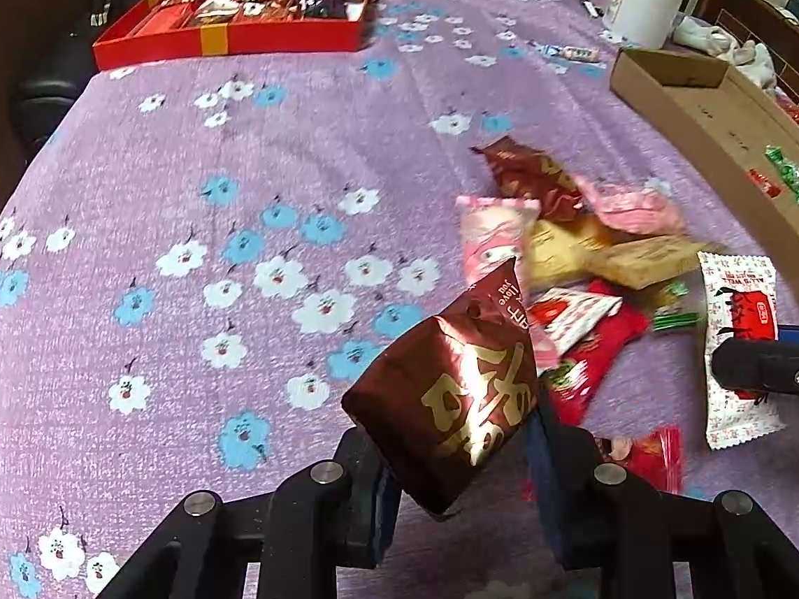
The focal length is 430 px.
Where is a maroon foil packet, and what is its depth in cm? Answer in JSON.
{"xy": [454, 388], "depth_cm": 8.9}
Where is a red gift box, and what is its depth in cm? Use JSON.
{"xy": [275, 40], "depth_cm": 29.4}
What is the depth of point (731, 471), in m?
0.164
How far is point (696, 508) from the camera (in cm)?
6.9
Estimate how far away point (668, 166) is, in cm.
28.7
